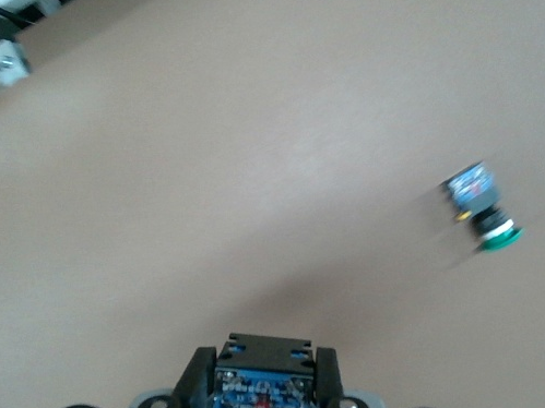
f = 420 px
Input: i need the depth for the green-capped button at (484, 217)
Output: 0.374 meters
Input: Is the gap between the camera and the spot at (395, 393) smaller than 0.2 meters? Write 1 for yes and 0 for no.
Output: 0
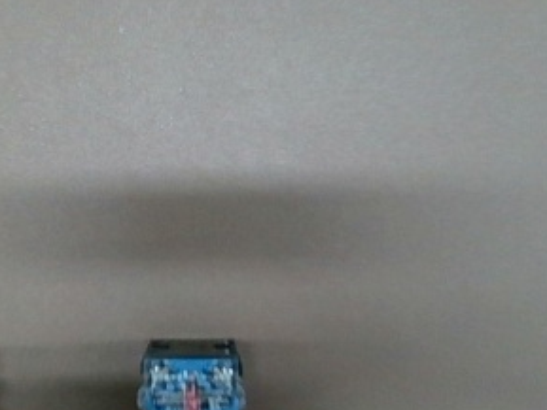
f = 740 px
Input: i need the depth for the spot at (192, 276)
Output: 0.270 meters
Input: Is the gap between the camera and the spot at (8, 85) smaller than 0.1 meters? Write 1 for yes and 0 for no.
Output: 0
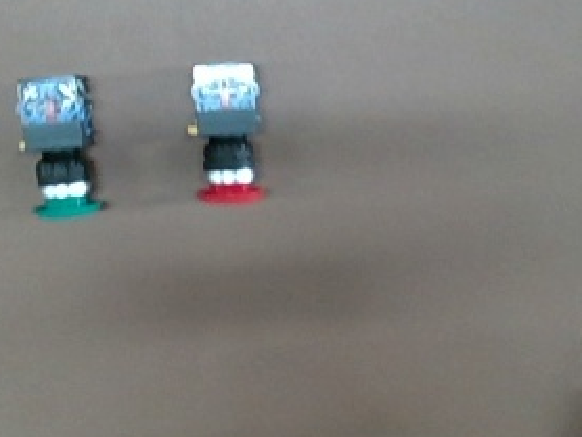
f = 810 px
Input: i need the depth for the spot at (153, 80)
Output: 0.462 meters
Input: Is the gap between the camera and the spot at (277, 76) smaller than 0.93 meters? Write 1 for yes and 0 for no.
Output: 1
